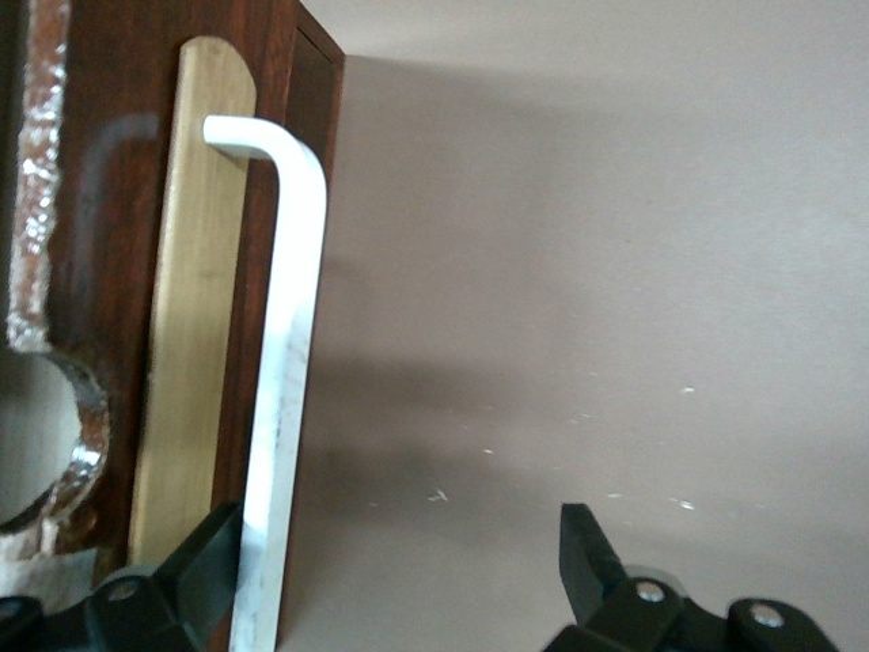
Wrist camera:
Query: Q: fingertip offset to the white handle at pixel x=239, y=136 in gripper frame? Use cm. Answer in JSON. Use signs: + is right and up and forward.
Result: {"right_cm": -4.1, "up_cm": 11.5, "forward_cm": -1.9}
